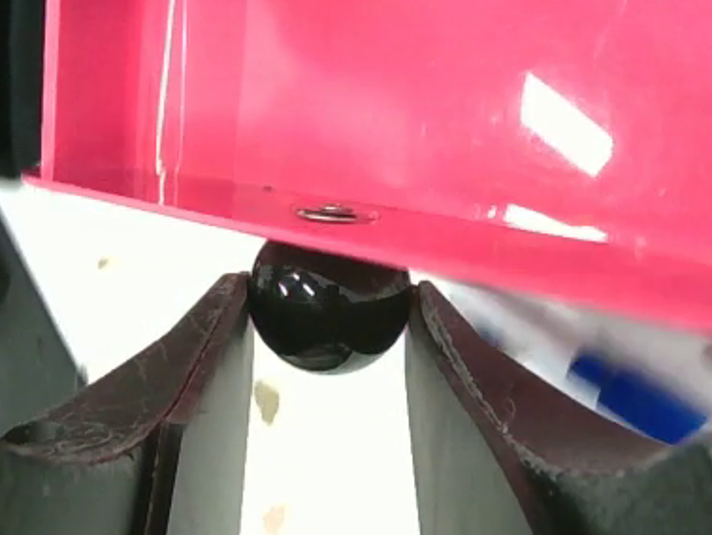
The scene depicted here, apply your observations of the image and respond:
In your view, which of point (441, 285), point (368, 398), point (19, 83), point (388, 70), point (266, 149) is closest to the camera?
point (388, 70)

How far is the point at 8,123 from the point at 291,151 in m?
0.211

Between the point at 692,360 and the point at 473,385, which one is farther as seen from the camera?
the point at 692,360

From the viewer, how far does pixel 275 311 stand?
129mm

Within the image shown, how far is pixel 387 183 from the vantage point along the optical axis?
0.150m

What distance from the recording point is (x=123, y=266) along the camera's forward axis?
0.321 metres

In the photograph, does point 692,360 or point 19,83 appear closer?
point 692,360

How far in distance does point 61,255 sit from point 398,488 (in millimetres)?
207

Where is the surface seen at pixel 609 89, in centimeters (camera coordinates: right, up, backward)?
(4.1, 2.9, -11.9)

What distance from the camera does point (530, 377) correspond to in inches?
3.74

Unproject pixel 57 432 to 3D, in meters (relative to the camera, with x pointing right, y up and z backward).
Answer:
(-0.030, -0.016, -0.074)

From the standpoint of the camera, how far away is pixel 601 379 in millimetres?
184

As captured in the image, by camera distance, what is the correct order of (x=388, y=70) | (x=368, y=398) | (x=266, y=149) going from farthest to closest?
(x=368, y=398) > (x=266, y=149) > (x=388, y=70)

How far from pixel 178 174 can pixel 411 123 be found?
6.9cm

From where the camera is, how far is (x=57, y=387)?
1.133 ft

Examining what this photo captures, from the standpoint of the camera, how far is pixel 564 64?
0.407 ft

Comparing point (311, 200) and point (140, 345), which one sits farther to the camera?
point (140, 345)

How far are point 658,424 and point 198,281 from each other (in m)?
0.177

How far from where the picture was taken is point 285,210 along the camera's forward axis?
0.465ft

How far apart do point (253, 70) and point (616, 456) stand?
5.99 inches

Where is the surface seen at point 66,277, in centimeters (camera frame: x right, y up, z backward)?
(-13.7, -0.5, -34.9)

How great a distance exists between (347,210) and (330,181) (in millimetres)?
18

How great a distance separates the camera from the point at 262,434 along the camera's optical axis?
103 millimetres
